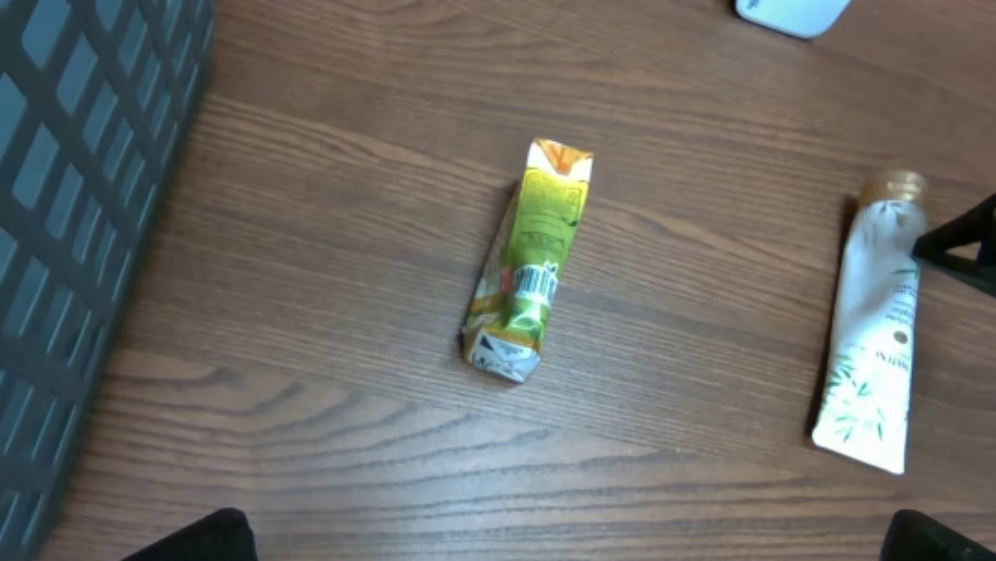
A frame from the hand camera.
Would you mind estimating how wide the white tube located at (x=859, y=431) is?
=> 5.0 cm
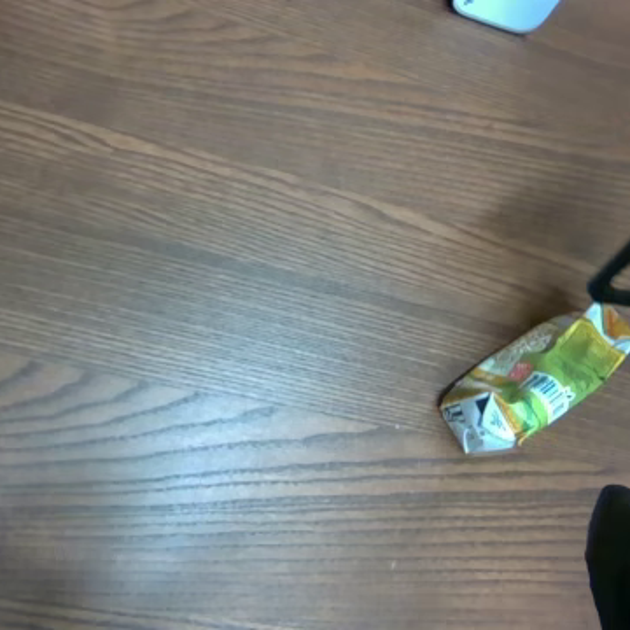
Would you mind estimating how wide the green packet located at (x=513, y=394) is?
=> 5.8 cm
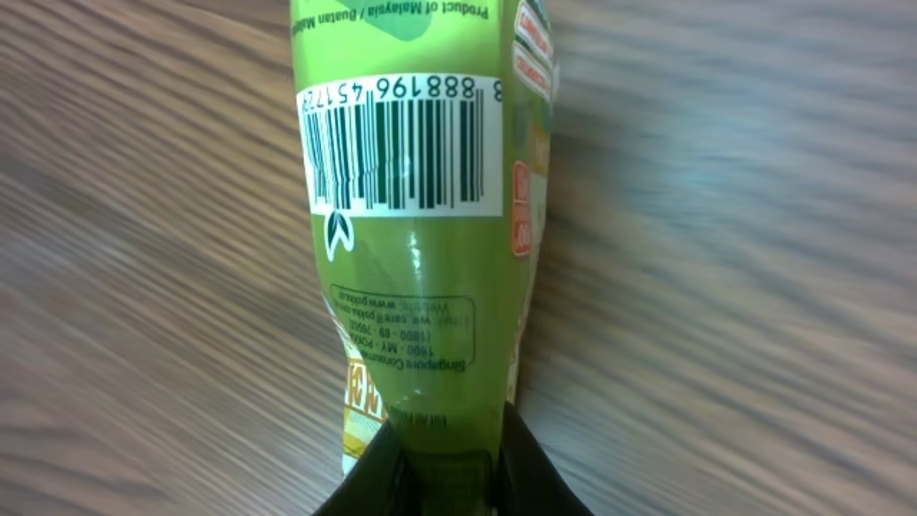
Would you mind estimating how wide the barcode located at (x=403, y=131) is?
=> 2.2 cm
